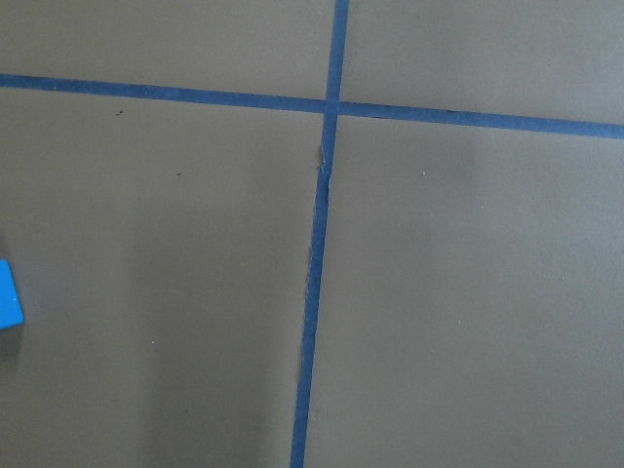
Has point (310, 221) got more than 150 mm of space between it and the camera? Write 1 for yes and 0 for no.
1
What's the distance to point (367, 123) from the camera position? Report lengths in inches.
~13.3 in.
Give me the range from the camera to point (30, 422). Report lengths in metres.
~0.345 m.
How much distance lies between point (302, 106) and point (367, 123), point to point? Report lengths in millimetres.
~50 mm.
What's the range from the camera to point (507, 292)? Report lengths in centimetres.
~33.4 cm.
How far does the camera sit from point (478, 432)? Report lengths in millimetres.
~334 mm.
